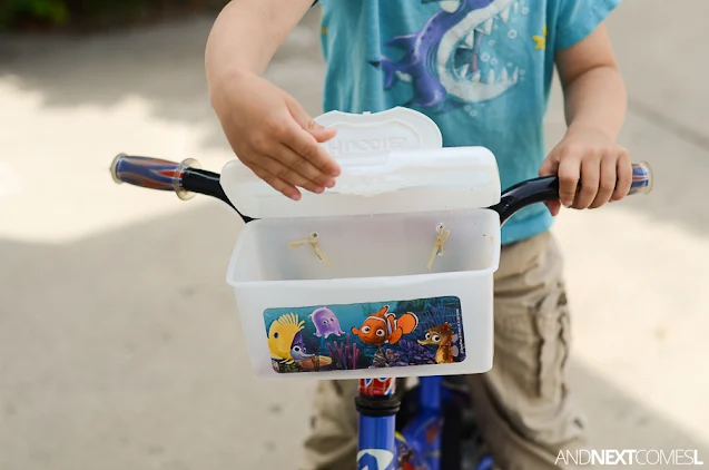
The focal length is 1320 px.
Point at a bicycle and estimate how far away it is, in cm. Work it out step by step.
Position in the image: (377, 399)
Edge pixels: (124, 154), (493, 466)
Span in the image = √((493 − 124)² + (466 − 154)²) = 483 px
Real span ≈ 39.6 cm
Depth = focal length × real span / span in the image = 1320 × 39.6 / 483 = 108.2 cm
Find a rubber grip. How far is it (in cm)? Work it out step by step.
Position in the image: (151, 173)
Edge pixels: (111, 167), (197, 166)
Span in the image = √((197 − 111)² + (167 − 166)²) = 86 px
Real span ≈ 6.5 cm
Depth = focal length × real span / span in the image = 1320 × 6.5 / 86 = 99.8 cm
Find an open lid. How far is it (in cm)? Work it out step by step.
Position in the image: (378, 172)
Edge pixels: (223, 187), (494, 160)
Span in the image = √((494 − 223)² + (187 − 160)²) = 272 px
Real span ≈ 19.4 cm
Depth = focal length × real span / span in the image = 1320 × 19.4 / 272 = 94.1 cm
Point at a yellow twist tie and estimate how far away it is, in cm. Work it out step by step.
Position in the image: (439, 244)
Edge pixels: (429, 270), (444, 226)
Span in the image = √((444 − 429)² + (270 − 226)²) = 46 px
Real span ≈ 3.4 cm
Depth = focal length × real span / span in the image = 1320 × 3.4 / 46 = 97.6 cm
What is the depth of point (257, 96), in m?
0.868
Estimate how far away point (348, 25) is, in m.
1.133
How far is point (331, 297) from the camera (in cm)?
90.1
